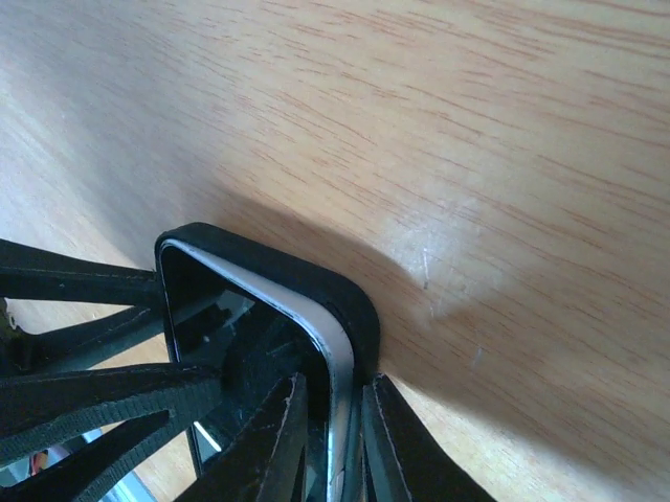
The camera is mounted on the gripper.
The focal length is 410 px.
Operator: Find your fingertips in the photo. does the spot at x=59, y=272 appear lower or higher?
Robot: higher
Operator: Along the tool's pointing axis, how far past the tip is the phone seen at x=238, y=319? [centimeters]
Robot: 2.1
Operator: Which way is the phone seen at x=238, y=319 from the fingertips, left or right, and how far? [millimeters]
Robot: 26 left
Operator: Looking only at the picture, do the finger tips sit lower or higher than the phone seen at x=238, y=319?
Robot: lower
